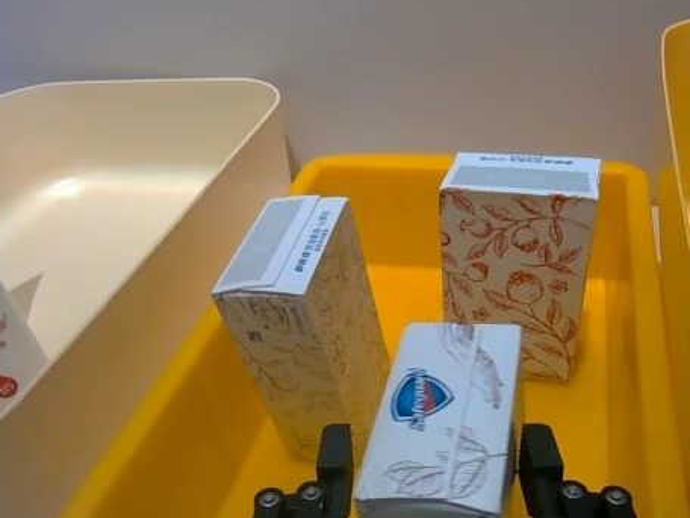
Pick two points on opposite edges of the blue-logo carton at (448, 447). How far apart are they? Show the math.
Real size ≈ 3.7 cm
Endpoints: (367, 444), (514, 451)
Size in the image = √((514 - 367)² + (451 - 444)²) = 147 px
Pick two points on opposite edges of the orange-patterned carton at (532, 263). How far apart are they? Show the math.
Real size ≈ 6.0 cm
Endpoints: (441, 250), (586, 272)
Size in the image = √((586 - 441)² + (272 - 250)²) = 147 px
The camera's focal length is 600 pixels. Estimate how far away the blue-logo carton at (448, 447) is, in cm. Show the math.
Distance = focal length × real size / size in the image = 600 × 3.7 / 147 = 15.1 cm
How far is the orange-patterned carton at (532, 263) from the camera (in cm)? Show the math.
Distance = focal length × real size / size in the image = 600 × 6.0 / 147 = 24.5 cm
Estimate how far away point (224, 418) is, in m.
0.25
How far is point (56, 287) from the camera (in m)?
0.40
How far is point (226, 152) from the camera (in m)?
0.45
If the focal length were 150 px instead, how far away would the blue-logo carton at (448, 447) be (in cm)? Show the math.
Distance = focal length × real size / size in the image = 150 × 3.7 / 147 = 3.8 cm
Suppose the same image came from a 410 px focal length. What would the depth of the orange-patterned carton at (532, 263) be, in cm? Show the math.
Distance = focal length × real size / size in the image = 410 × 6.0 / 147 = 16.7 cm
